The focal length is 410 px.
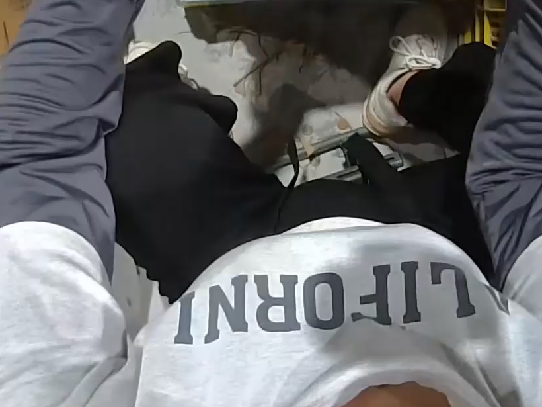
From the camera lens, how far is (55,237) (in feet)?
0.690

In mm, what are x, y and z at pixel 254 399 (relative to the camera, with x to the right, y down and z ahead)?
(-6, 95, 182)

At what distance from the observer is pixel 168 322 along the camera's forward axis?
22.2cm

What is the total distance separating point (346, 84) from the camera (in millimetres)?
667

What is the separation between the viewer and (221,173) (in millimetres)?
361

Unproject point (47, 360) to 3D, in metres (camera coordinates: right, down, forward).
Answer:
(-0.108, 0.080, 0.169)

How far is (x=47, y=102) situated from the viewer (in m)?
0.215

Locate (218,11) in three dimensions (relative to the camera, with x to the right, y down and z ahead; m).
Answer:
(-0.082, -0.315, 0.614)

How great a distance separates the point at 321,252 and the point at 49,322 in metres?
0.166

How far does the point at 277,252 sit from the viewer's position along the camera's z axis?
0.256 m

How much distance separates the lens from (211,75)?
0.664 m

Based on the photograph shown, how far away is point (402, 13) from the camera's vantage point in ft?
1.923

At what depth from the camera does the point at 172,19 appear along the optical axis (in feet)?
2.047
